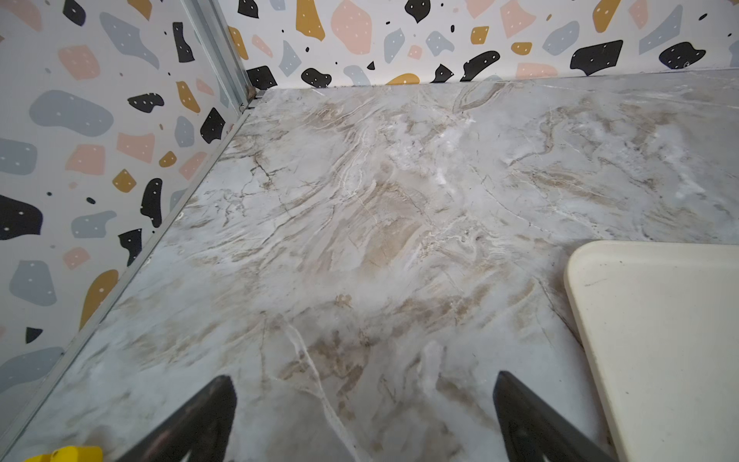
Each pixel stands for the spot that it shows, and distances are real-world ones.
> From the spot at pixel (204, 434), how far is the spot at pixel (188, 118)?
~0.38m.
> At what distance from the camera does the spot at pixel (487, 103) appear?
~0.32m.
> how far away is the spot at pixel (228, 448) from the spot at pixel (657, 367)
~0.24m.
